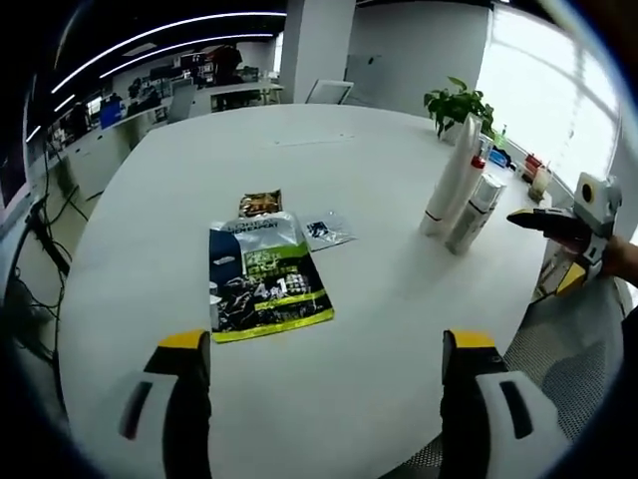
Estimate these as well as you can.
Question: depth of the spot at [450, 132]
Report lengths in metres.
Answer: 0.762 metres

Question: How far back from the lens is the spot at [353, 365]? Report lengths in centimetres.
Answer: 16.0 centimetres

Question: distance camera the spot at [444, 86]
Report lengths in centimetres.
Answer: 173.7 centimetres

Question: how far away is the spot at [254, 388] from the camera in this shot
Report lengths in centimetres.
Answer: 13.5 centimetres

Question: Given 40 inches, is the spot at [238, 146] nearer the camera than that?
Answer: yes

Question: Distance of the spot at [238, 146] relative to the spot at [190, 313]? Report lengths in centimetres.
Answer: 42.6 centimetres

